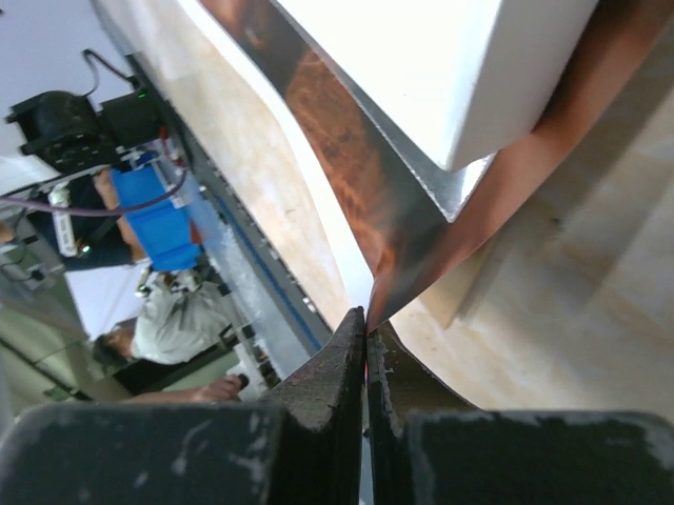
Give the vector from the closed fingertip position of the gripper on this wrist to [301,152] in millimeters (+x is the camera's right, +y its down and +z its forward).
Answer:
(-27, -72, 82)

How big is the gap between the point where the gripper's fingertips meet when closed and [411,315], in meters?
0.060

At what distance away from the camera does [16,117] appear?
54.5 cm

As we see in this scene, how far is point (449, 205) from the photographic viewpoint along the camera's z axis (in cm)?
12.2

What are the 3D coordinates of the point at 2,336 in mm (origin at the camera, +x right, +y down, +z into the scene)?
(-3127, 788, 4531)

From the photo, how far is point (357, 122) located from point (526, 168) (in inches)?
2.85

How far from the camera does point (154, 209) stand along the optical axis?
1.062 meters

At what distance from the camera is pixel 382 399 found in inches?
3.08

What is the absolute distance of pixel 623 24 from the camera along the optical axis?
6.5 cm

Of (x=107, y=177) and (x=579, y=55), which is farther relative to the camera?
(x=107, y=177)

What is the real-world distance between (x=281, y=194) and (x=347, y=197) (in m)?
0.135

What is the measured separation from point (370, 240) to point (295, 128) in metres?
0.089

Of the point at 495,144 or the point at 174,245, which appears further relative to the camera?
the point at 174,245

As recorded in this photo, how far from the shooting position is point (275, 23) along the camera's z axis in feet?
0.595

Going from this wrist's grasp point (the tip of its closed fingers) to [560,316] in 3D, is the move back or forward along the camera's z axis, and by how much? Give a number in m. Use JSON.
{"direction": "back", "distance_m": 0.035}

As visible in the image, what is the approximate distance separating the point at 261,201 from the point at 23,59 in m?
0.664

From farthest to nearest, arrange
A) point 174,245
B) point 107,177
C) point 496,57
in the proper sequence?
point 174,245, point 107,177, point 496,57

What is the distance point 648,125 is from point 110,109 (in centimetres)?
62.1

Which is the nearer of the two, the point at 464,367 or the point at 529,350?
the point at 529,350

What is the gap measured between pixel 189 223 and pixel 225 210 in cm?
61.2

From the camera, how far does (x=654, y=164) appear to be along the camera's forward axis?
74mm

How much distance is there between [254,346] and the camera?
3.349 ft

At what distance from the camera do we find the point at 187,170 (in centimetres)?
69.9

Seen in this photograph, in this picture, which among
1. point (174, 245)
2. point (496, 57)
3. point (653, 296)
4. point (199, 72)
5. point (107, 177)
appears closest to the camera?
point (496, 57)

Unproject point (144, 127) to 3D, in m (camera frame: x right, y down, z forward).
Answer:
(-0.241, -0.157, 0.597)

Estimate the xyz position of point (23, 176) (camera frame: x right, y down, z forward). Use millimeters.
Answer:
(-360, -88, 556)

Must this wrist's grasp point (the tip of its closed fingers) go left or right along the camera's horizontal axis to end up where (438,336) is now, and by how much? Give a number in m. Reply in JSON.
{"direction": "right", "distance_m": 0.033}
